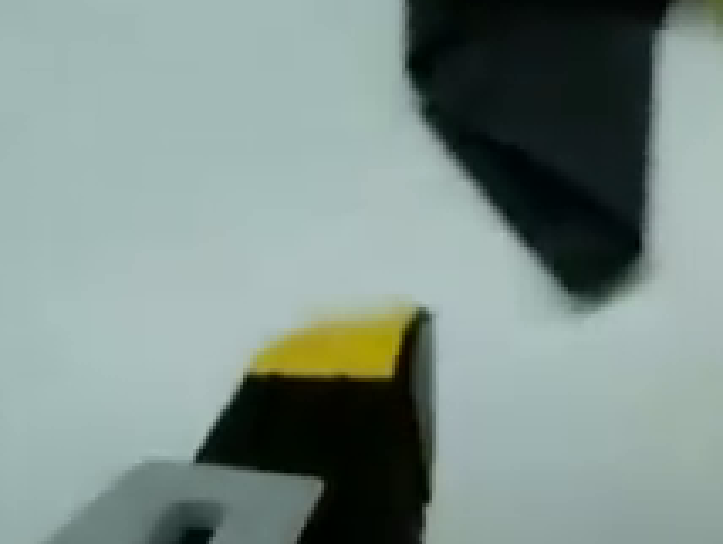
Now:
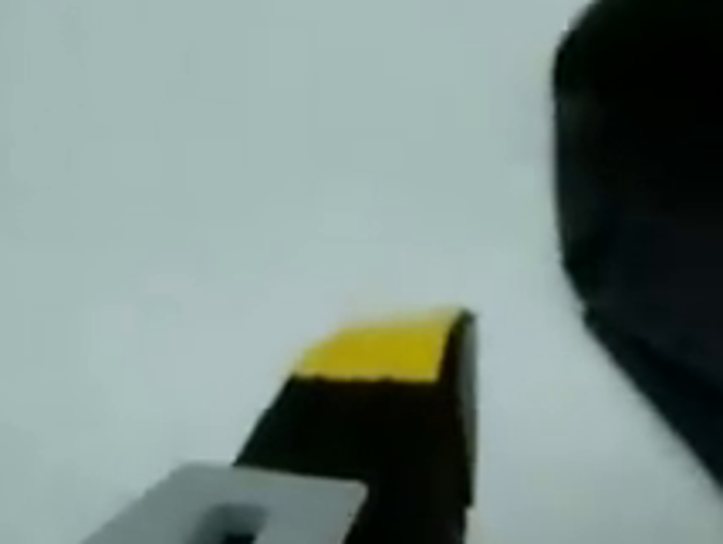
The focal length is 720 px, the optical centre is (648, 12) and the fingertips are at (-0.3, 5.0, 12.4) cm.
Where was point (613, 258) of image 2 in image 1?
[445, 58]
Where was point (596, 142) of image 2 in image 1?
out of view
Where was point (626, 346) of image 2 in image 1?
[455, 131]
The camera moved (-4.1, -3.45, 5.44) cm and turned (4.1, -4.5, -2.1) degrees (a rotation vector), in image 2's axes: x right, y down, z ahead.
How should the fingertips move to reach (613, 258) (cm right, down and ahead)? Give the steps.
In image 1: (445, 58)
Lens distortion: small
With the camera's turn undone = (445, 58) rotated by (-4.1, 4.5, 2.1) degrees = (501, 102)
Disparity in y = 102 - 258 = -156 px
Pixels from centre = 102 - 12 = 90 px
Depth = (focal length * move down - pixels from centre * move ahead) / disparity = (720 * (-3.45) - 90 * 5.44) / (-156) = (-2484 - 489.6) / (-156) = -2973.6 / (-156) = 19.1 cm
Right of the camera: about -1.0 cm
Down from the camera: about 6.8 cm
Offset = (right, down, depth) - fingertips = (-1.0, 6.8, 19.1) - (-0.3, 5.0, 12.4) = (-0.7, 1.8, 6.7) cm
If I closed now, would that point be between the fingertips? no
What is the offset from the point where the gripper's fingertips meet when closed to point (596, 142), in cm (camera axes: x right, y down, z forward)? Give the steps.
In image 1: out of view, so can't triangulate
Estimated depth: about 20.7 cm
Right of the camera = (x - centre x) * depth / focal length = (596 - 648) * 20.7 / 720 = -1.5 cm
Down from the camera = (y - centre y) * depth / focal length = (142 - 12) * 20.7 / 720 = 3.7 cm
Offset = (right, down, depth) - fingertips = (-1.5, 3.7, 20.7) - (-0.3, 5.0, 12.4) = (-1.2, -1.3, 8.3) cm
If I closed now, would that point be between the fingertips? no
